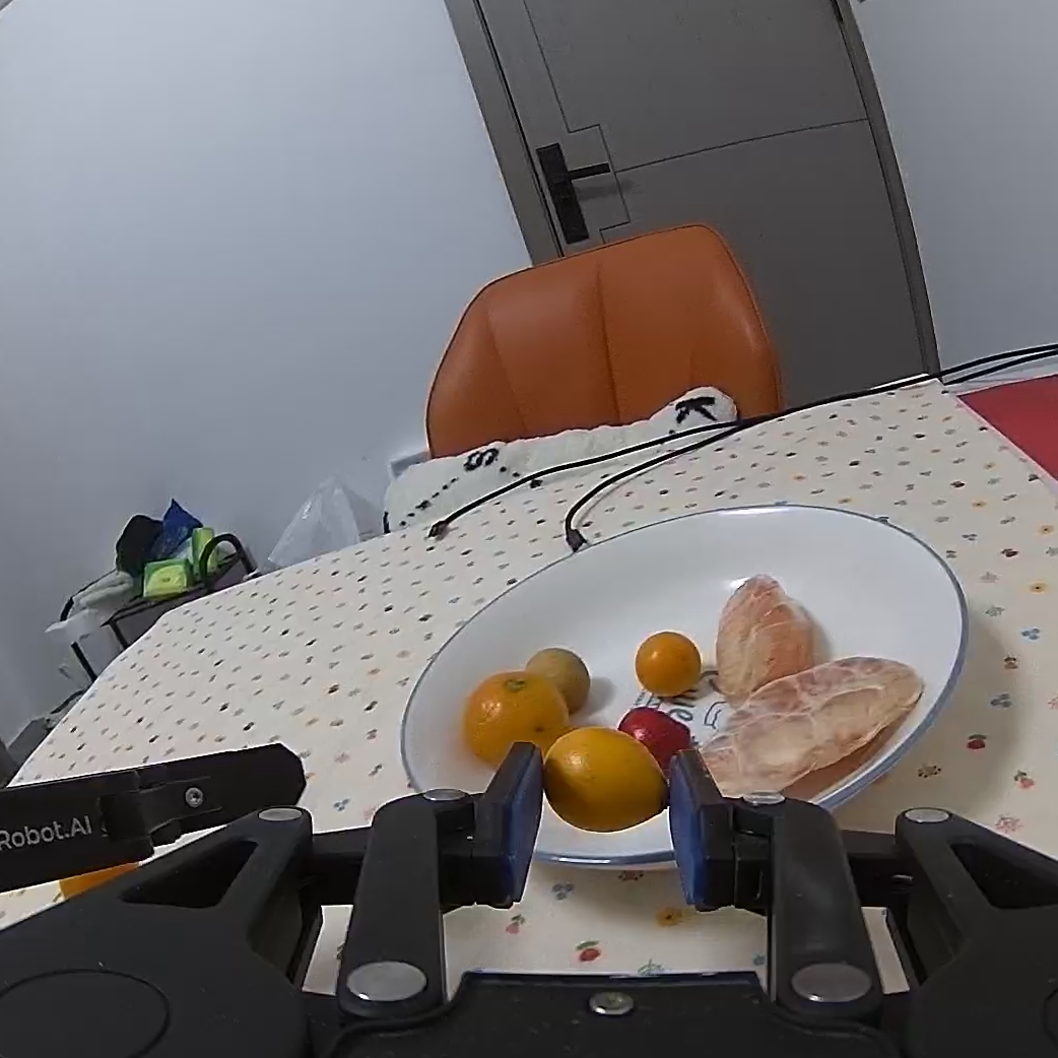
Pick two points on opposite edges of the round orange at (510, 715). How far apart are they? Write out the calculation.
Real size ~ 3.8 cm
Opposite edges: (462, 729), (564, 700)
Size in the image = sqrt((564 - 462)**2 + (729 - 700)**2) = 106 px
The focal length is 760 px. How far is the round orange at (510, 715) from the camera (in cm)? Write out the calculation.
Distance from the camera = focal length * real size / size in the image = 760 * 3.8 / 106 = 27.2 cm
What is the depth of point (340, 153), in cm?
147.6
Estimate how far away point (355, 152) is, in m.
1.478
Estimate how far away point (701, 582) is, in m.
0.338
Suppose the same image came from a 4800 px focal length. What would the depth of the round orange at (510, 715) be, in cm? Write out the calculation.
Distance from the camera = focal length * real size / size in the image = 4800 * 3.8 / 106 = 172.1 cm
